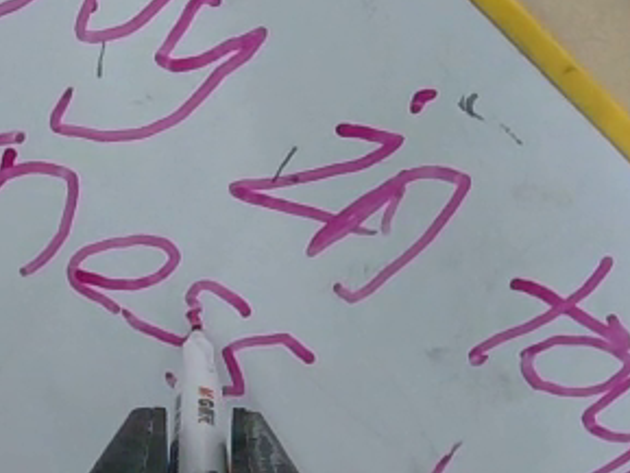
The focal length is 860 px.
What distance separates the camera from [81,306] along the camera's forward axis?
20.3 centimetres

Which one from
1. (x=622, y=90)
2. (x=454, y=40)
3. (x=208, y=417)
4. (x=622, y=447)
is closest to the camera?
(x=208, y=417)

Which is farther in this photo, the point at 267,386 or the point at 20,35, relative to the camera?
the point at 267,386

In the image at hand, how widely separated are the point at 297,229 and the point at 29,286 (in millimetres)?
67

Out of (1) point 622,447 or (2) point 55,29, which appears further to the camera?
(1) point 622,447

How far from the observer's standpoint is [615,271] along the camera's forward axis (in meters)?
0.192

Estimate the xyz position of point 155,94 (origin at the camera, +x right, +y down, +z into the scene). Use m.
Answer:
(-0.035, -0.030, 0.186)

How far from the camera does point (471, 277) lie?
0.638ft

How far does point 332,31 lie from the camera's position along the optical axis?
180mm

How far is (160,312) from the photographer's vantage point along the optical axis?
20.4 centimetres

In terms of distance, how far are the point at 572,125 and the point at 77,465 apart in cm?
14.6

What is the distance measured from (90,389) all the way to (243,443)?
10.3 centimetres

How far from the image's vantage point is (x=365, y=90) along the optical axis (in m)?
0.183

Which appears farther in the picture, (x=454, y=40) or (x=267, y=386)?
(x=267, y=386)

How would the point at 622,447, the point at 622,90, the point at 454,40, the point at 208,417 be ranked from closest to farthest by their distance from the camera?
1. the point at 208,417
2. the point at 454,40
3. the point at 622,447
4. the point at 622,90

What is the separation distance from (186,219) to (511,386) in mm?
84

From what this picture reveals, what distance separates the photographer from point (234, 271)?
0.199 metres

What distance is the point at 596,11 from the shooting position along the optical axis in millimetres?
330

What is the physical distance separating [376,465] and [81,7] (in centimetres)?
12.6

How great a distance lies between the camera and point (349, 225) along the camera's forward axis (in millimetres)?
193

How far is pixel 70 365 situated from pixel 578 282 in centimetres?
12.1

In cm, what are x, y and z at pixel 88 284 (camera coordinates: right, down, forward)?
(-5.4, 1.1, 20.1)

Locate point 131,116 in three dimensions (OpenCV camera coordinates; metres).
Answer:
(-0.040, -0.026, 0.188)
